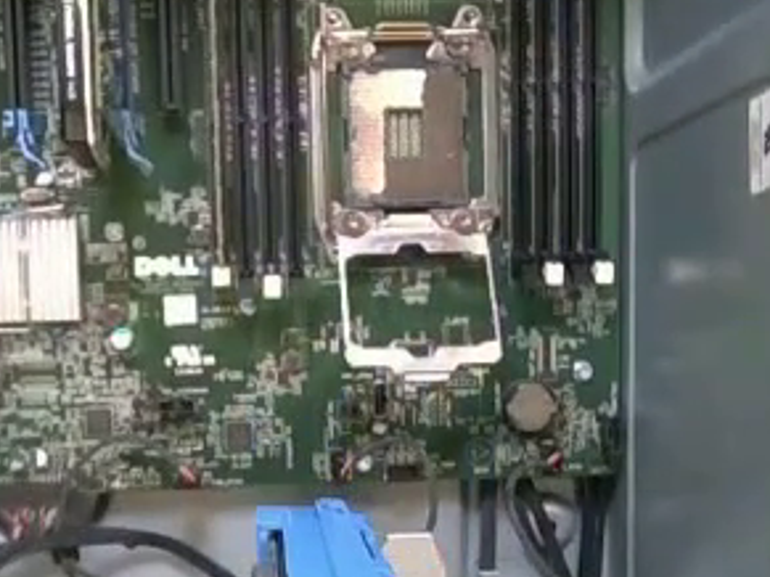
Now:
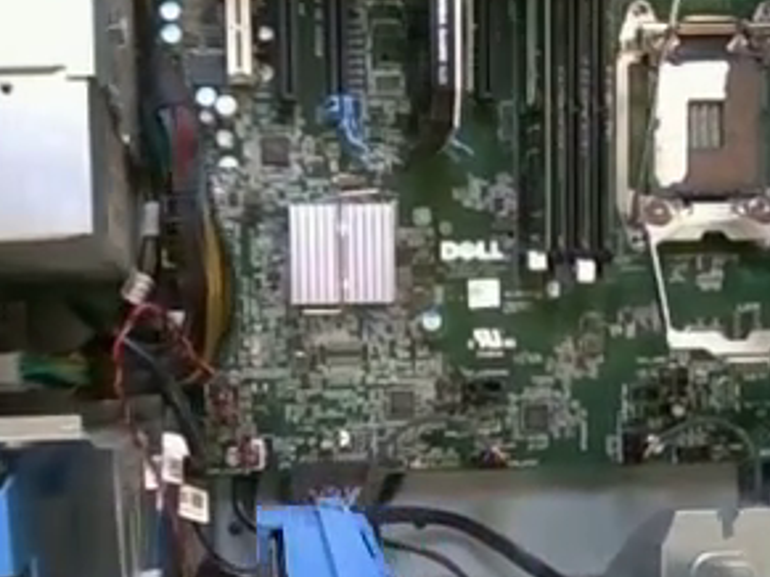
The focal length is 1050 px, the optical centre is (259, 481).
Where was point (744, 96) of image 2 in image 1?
[444, 104]
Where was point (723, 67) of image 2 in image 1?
[421, 75]
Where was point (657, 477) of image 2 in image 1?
[374, 496]
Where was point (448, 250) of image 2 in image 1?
[142, 265]
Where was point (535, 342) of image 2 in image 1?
[236, 359]
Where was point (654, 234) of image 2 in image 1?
[347, 247]
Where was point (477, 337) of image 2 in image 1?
[175, 354]
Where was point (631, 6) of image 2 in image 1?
[324, 13]
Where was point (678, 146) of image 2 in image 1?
[376, 157]
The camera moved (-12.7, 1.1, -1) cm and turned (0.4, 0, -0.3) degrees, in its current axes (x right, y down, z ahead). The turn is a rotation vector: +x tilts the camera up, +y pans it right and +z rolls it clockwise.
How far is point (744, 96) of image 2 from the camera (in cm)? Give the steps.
In image 1: (444, 104)
Lens distortion: small
With the camera's turn undone = (444, 104) rotated by (-0.4, 0, 0.3) degrees = (445, 113)
Shift in x = 445 − 744 = -299 px
Pixels from centre = 445 − 259 = 186 px
Depth = (focal length × move right − pixels from centre × move ahead) ÷ shift = (1050 × (-12.7) − 186 × (-1)) ÷ (-299) = (-13335 − (-186)) ÷ (-299) = -13149 ÷ (-299) = 44.0 cm
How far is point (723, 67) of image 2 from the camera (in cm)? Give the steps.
In image 1: (421, 75)
Lens distortion: small
With the camera's turn undone = (421, 75) rotated by (-0.4, 0, 0.3) degrees = (423, 84)
Shift in x = 423 − 723 = -300 px
Pixels from centre = 423 − 259 = 164 px
Depth = (focal length × move right − pixels from centre × move ahead) ÷ shift = (1050 × (-12.7) − 164 × (-1)) ÷ (-300) = (-13335 − (-164)) ÷ (-300) = -13171 ÷ (-300) = 43.9 cm
